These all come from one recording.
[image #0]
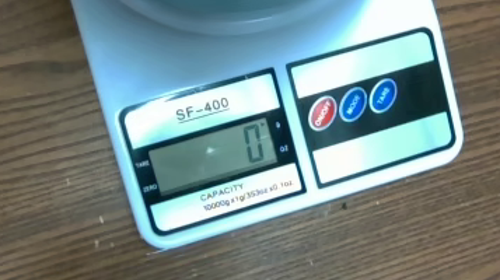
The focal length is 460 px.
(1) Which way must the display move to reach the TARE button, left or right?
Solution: right
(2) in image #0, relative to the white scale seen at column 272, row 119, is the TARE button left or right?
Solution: right
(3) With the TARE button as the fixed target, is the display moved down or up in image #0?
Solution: up
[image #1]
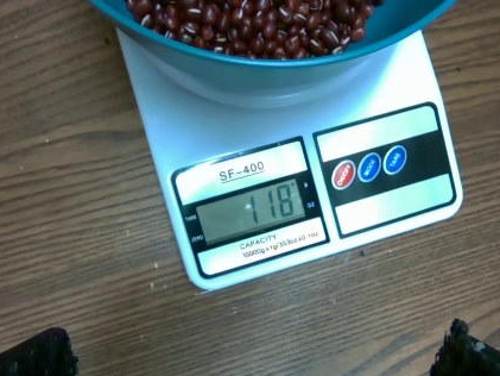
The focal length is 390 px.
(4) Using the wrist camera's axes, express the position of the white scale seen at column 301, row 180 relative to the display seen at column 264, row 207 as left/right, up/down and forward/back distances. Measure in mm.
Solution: right: 19 mm, up: 14 mm and forward: 1 mm
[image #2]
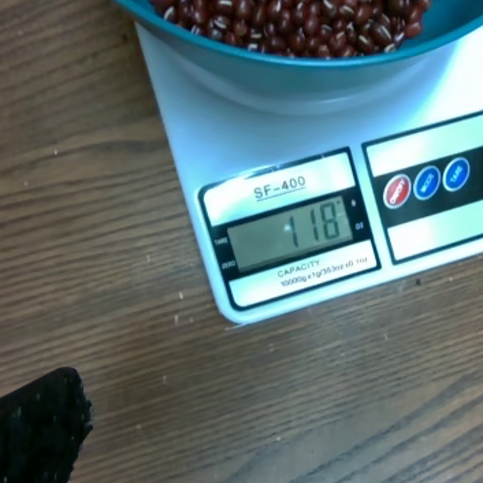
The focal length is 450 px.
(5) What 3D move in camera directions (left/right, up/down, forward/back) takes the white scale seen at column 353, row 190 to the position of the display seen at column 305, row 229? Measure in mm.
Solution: left: 21 mm, down: 17 mm and back: 1 mm
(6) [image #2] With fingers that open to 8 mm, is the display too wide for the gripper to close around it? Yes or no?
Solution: yes
